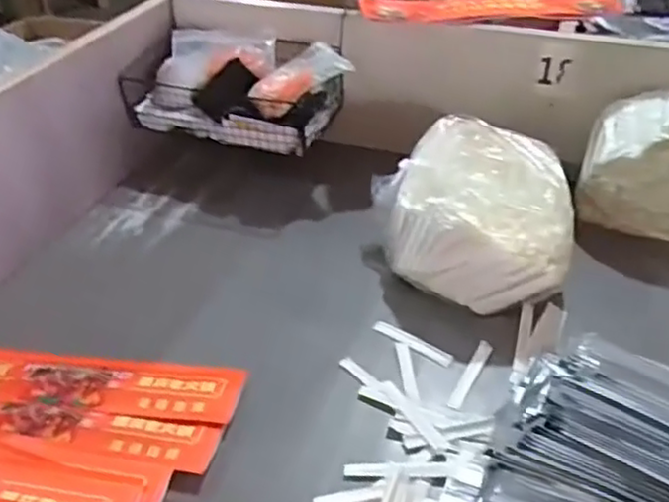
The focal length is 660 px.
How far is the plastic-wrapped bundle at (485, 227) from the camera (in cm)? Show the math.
Edge pixels: (374, 207), (573, 207)
Physical span ≈ 23.3 cm
Apparent span = 573 - 374 = 199 px
Distance = focal length · physical span / apparent span = 660 · 23.3 / 199 = 77.3 cm
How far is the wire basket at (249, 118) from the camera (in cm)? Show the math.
Edge pixels: (125, 68), (341, 107)
Physical span ≈ 30.4 cm
Apparent span = √((341 - 125)² + (107 - 68)²) = 219 px
Distance = focal length · physical span / apparent span = 660 · 30.4 / 219 = 91.6 cm
